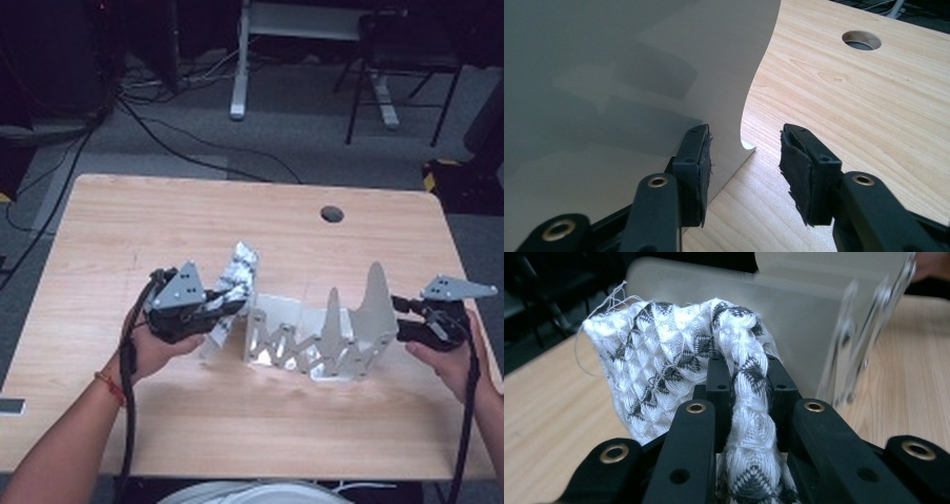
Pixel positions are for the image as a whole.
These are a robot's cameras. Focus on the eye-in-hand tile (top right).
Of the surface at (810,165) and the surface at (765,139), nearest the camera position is the surface at (810,165).
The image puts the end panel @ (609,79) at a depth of 3 in.
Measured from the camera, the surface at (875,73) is 10 in away.
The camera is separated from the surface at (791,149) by 4 in.
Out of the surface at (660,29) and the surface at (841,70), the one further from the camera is the surface at (841,70).
